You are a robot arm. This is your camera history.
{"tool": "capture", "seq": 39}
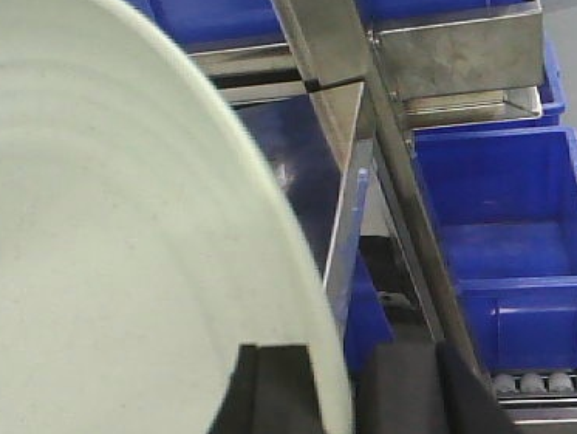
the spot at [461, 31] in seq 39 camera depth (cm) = 61
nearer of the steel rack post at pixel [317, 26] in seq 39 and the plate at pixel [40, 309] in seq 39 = plate
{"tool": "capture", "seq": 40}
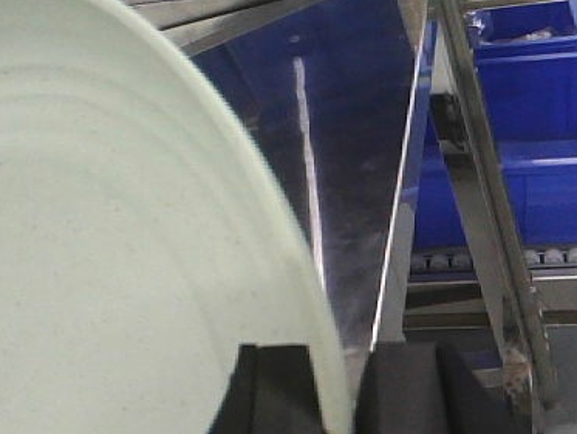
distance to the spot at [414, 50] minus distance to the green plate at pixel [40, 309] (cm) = 47
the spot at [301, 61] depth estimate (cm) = 71
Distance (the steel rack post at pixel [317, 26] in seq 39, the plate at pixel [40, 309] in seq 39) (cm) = 45
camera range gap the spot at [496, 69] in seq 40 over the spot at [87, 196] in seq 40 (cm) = 121
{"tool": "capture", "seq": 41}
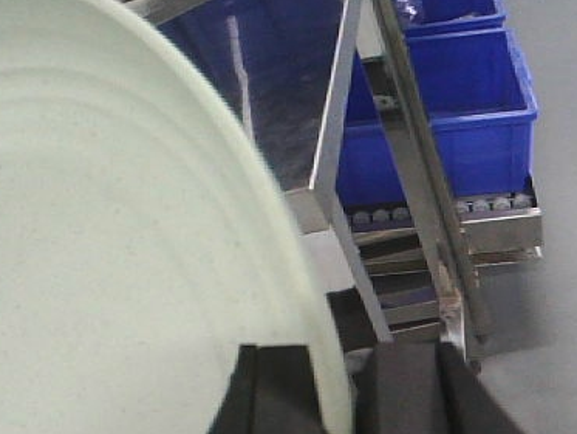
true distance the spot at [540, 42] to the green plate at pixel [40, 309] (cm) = 212
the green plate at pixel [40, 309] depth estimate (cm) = 17
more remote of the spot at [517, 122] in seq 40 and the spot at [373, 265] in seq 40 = spot at [517, 122] in seq 40
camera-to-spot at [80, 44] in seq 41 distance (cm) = 15
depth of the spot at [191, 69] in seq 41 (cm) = 13
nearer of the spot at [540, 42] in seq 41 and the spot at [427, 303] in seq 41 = spot at [427, 303] in seq 41
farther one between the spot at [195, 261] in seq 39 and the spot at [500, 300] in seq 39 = spot at [500, 300] in seq 39
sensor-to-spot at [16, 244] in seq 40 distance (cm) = 17
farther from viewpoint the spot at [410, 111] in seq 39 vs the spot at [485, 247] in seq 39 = spot at [485, 247] in seq 39
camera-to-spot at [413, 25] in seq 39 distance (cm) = 62
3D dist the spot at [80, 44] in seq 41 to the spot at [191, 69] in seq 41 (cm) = 3
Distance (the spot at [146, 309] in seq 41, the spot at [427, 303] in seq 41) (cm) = 115
